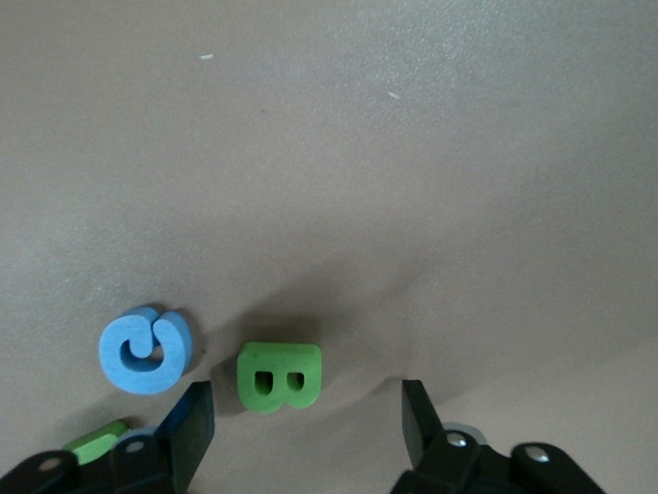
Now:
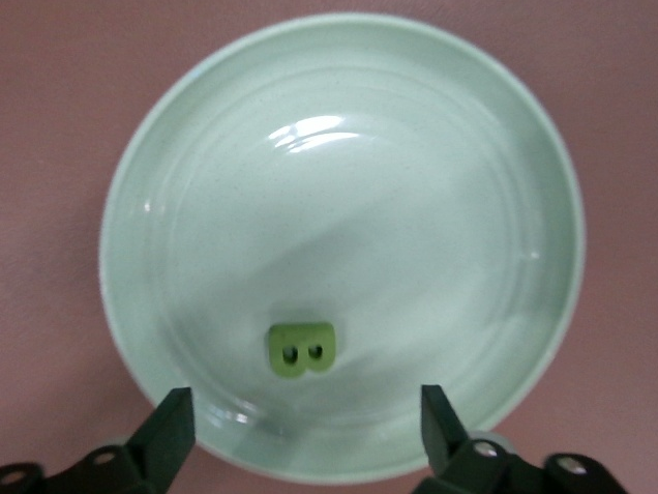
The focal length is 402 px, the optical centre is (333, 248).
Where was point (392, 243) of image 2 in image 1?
out of view
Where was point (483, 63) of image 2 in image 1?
out of view
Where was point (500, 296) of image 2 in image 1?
out of view
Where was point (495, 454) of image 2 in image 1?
on the gripper
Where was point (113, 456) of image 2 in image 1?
on the gripper
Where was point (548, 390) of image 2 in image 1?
out of view
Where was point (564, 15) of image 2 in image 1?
out of view
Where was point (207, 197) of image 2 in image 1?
out of view
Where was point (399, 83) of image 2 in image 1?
out of view
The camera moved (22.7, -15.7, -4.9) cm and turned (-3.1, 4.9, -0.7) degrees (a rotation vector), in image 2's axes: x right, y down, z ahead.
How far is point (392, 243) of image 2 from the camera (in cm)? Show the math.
In image 1: out of view, so can't triangulate
Depth by eye ~ 18.5 cm
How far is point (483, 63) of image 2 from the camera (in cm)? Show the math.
In image 1: out of view, so can't triangulate
Depth by eye ~ 14.7 cm
